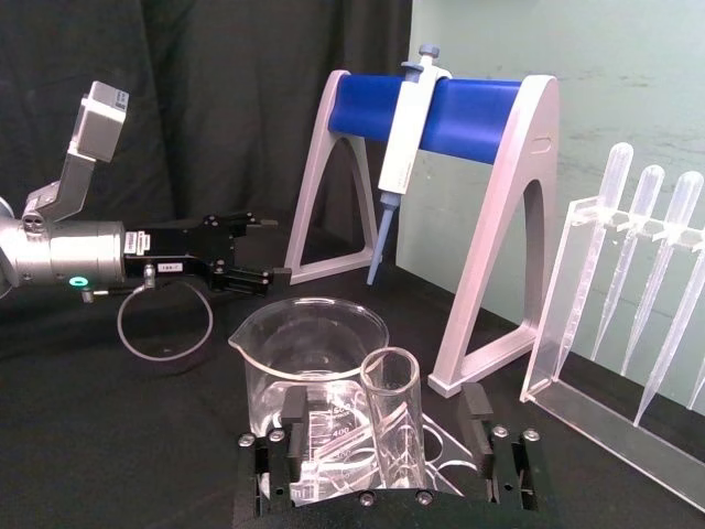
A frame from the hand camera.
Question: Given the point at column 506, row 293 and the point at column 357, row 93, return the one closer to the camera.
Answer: The point at column 357, row 93.

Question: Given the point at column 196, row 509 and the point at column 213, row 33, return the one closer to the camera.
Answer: The point at column 196, row 509.

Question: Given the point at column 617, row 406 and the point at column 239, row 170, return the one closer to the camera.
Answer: The point at column 617, row 406.

